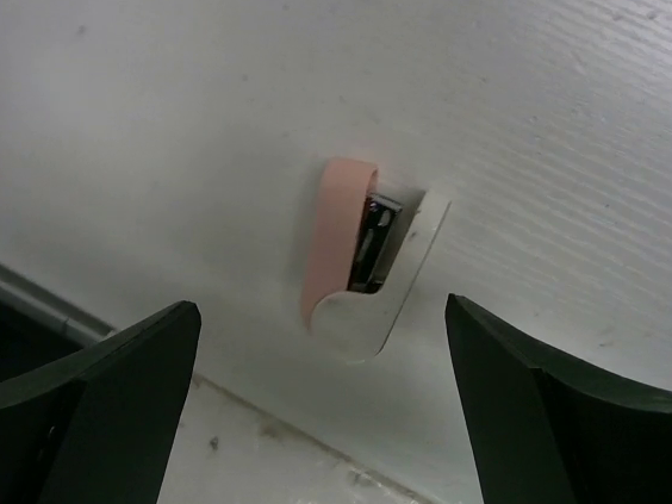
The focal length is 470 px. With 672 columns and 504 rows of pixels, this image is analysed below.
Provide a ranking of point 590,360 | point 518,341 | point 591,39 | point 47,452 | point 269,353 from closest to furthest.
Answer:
point 47,452, point 518,341, point 591,39, point 590,360, point 269,353

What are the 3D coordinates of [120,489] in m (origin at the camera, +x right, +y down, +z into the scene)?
(-0.045, 0.049, 0.097)

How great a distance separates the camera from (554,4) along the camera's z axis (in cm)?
14.4

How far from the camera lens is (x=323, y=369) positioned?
0.195m

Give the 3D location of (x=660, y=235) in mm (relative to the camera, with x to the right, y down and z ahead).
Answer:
(106, -5, 152)

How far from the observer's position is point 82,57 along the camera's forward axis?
0.188 metres

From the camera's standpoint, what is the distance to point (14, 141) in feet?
0.674

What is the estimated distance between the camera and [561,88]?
0.149 metres

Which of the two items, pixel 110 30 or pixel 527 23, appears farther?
pixel 110 30

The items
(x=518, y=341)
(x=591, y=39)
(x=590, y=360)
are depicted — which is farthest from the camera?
(x=590, y=360)

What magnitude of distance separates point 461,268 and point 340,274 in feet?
0.150

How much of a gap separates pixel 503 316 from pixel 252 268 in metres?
0.099

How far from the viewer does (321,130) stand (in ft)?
0.560

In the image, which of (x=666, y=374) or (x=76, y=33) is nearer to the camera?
(x=666, y=374)

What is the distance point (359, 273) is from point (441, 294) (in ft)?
0.116

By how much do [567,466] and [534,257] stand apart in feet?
0.338

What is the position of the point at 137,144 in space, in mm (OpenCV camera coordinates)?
(-81, -44, 191)

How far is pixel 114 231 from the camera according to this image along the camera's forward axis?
0.204 metres

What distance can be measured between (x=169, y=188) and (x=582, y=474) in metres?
0.172

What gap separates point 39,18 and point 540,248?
21.3 cm

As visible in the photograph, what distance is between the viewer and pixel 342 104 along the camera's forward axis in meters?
0.167

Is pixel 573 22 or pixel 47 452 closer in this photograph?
pixel 47 452

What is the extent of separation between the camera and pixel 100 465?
0.089 metres
